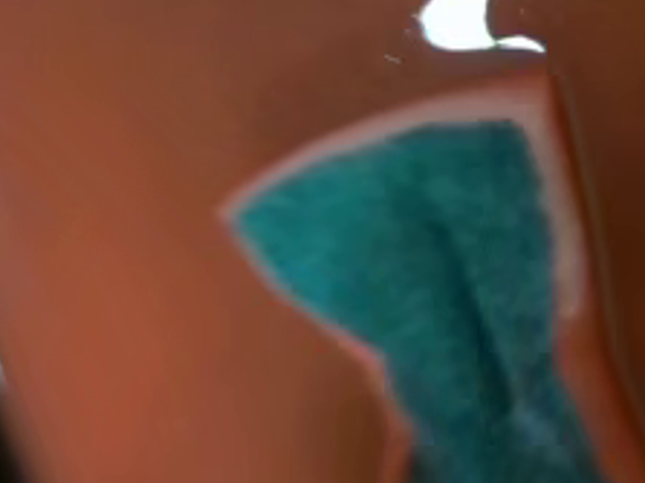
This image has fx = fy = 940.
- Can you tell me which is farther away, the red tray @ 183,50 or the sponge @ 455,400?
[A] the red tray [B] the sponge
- [A]
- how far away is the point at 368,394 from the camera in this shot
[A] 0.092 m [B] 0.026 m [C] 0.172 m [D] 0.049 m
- [C]
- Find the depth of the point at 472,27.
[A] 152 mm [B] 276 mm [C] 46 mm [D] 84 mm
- [A]
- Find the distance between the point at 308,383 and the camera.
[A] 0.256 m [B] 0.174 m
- [B]
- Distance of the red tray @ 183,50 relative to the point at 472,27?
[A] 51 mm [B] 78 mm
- [A]
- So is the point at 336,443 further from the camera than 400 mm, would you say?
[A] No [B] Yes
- [A]
